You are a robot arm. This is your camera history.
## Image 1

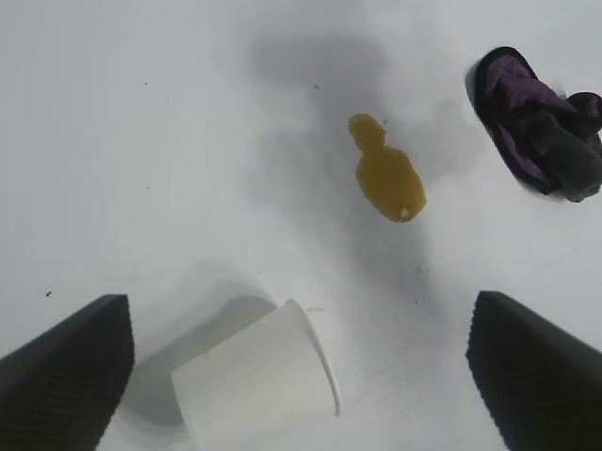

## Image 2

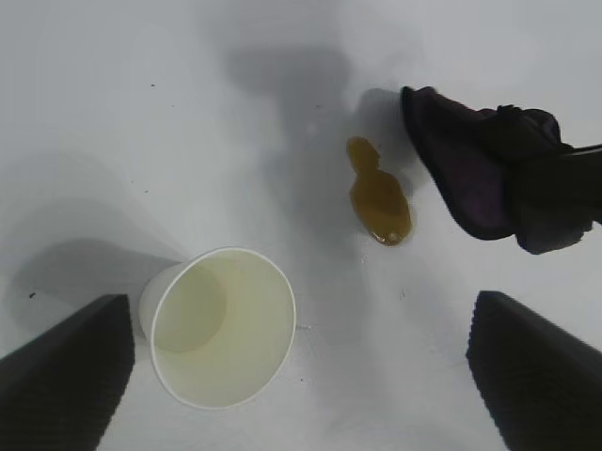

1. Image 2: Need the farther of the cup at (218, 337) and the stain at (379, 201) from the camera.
The stain.
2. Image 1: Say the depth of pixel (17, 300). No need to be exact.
Roughly 10 in.
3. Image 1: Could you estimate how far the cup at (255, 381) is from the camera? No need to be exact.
Roughly 10 in.
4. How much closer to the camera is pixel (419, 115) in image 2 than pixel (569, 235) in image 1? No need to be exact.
4 in.
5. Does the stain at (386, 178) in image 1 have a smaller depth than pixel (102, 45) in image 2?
No.
